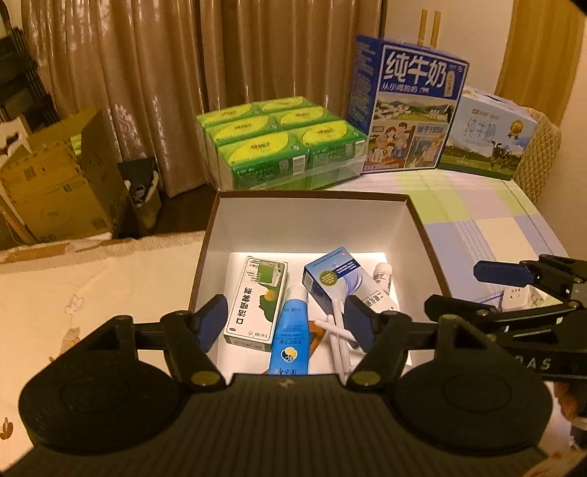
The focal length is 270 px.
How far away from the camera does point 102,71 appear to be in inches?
38.40

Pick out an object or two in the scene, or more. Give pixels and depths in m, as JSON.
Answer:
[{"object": "open box", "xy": [312, 196], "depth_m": 0.333}, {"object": "green pack", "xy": [283, 139], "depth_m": 0.448}]

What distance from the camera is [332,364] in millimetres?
295

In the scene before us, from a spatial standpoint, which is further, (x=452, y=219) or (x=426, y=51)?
(x=452, y=219)

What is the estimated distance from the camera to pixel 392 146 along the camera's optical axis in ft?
1.682

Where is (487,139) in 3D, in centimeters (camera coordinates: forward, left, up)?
(50.4, -48.6, 22.5)

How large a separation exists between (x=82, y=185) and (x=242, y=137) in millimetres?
629

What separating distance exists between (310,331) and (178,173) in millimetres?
1486

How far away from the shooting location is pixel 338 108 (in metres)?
1.393

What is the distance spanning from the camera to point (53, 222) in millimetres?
731

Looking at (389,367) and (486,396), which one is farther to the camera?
(389,367)

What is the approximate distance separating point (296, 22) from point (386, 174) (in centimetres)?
97.9

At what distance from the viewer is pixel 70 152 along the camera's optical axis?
0.608 metres

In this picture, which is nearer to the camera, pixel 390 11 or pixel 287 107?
pixel 287 107

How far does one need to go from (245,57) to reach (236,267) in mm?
1138

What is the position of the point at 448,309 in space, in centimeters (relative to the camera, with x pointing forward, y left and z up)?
(14.7, -10.3, -4.9)

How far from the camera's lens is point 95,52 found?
2.905 ft

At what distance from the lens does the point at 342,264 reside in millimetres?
346
